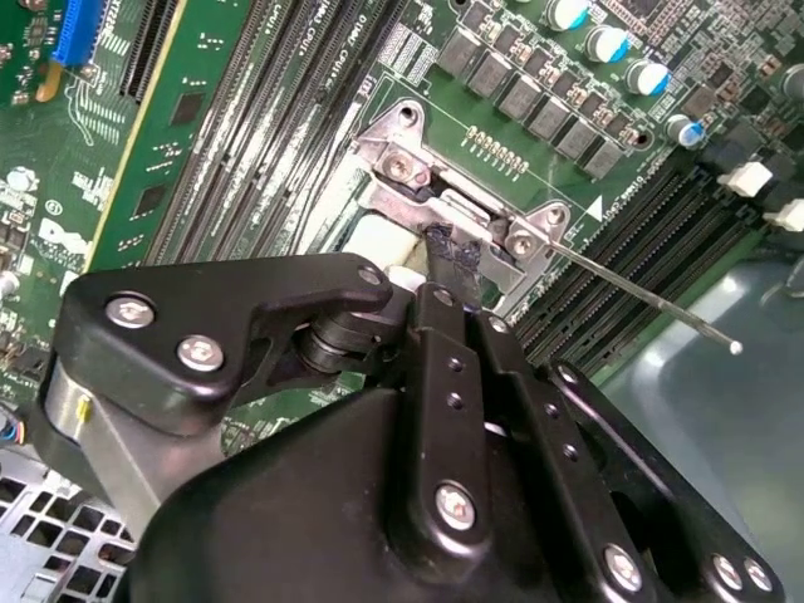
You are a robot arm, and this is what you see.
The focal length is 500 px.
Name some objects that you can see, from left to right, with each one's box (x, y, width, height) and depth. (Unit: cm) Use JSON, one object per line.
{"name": "green circuit board", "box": [0, 0, 804, 405], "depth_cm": 14.3}
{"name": "perforated metal grille", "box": [0, 450, 134, 153], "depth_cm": 23.5}
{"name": "blue connector", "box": [52, 0, 52, 67], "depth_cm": 12.6}
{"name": "black memory slot", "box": [119, 0, 59, 103], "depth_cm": 13.1}
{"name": "black memory slot", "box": [146, 0, 129, 265], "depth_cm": 13.8}
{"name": "black memory slot", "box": [177, 0, 141, 263], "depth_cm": 15.7}
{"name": "black memory slot", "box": [211, 0, 153, 260], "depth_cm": 13.9}
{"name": "black memory slot", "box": [250, 0, 156, 258], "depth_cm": 15.2}
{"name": "white plastic connector", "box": [343, 214, 77, 57], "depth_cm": 15.4}
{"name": "silver cylindrical capacitor", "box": [584, 25, 47, 39], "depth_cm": 12.5}
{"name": "silver cylindrical capacitor", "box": [626, 59, 45, 36], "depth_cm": 12.9}
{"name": "silver cylindrical capacitor", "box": [666, 114, 40, 34], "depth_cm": 13.6}
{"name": "white plastic connector", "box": [717, 162, 56, 35], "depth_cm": 13.2}
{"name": "white plastic connector", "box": [764, 198, 40, 34], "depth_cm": 13.7}

